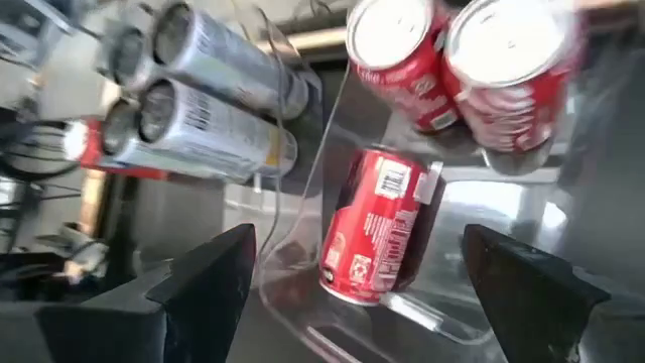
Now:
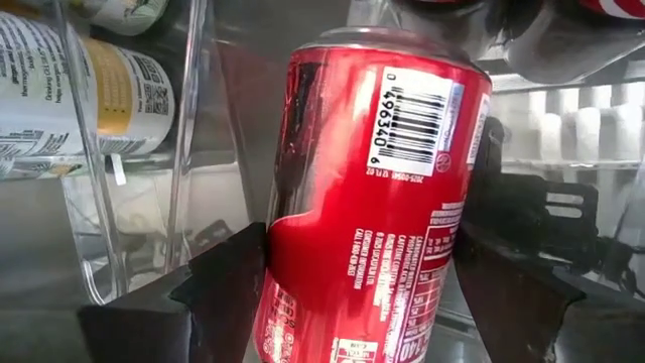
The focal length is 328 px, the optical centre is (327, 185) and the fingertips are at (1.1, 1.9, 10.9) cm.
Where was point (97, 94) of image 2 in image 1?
[269, 147]
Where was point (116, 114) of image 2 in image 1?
[274, 156]
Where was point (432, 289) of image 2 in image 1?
[397, 245]
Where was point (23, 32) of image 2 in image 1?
[253, 121]
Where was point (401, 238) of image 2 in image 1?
[384, 218]
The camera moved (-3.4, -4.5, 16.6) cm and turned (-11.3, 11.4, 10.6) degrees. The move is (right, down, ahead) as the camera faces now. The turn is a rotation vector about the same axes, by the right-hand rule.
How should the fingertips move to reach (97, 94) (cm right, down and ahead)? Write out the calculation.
Same point in image 1: (269, 147)
Lens distortion: small
Without the rotation = (269, 147) rotated by (11.3, -11.4, -10.6) degrees = (181, 94)
Disparity in x = 181 − 97 = 84 px
Pixels from centre = 181 − 327 = -146 px
Depth = (focal length × move right − pixels from centre × move ahead) ÷ disparity = (328 × (-3.4) − (-146) × 16.6) ÷ 84 = (-1115.2 − (-2423.6)) ÷ 84 = 1308.4 ÷ 84 = 15.6 cm
Right of the camera ≈ -11.2 cm
Down from the camera ≈ -4.4 cm
From the fingertips = (right, down, depth) − fingertips = (-11.2, -4.4, 15.6) − (1.1, 1.9, 10.9) = (-12.3, -6.3, 4.7) cm
Would the fingertips close on that exact spot? no
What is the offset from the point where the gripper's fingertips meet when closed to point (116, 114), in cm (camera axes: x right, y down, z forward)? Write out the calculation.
Same point in image 1: (274, 156)
Lens distortion: small
Without the rotation = (274, 156) rotated by (11.3, -11.4, -10.6) degrees = (189, 103)
Disparity in x = 189 − 116 = 73 px
Pixels from centre = 189 − 327 = -138 px
Depth = (focal length × move right − pixels from centre × move ahead) ÷ disparity = (328 × (-3.4) − (-138) × 16.6) ÷ 73 = (-1115.2 − (-2290.8)) ÷ 73 = 1175.6 ÷ 73 = 16.1 cm
Right of the camera ≈ -10.6 cm
Down from the camera ≈ -3.5 cm
From the fingertips = (right, down, depth) − fingertips = (-10.6, -3.5, 16.1) − (1.1, 1.9, 10.9) = (-11.7, -5.4, 5.2) cm
Would the fingertips close on that exact spot? no
